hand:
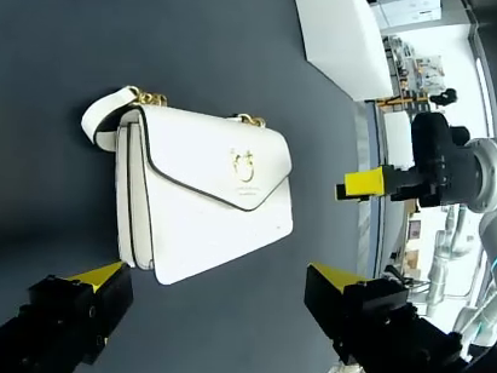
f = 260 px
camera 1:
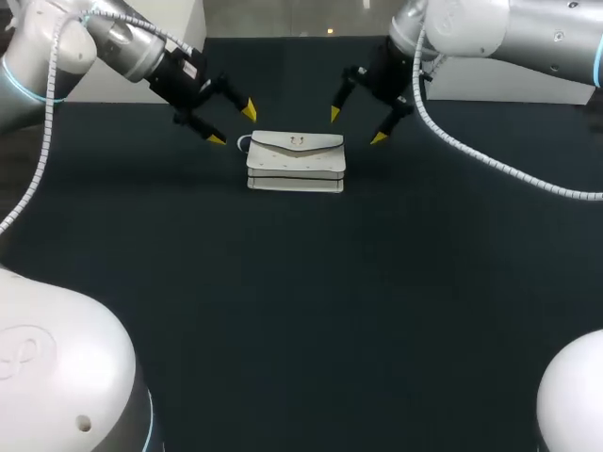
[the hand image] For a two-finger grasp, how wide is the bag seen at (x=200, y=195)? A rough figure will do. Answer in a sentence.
The bag seen at (x=200, y=195) is roughly 0.14 meters across.

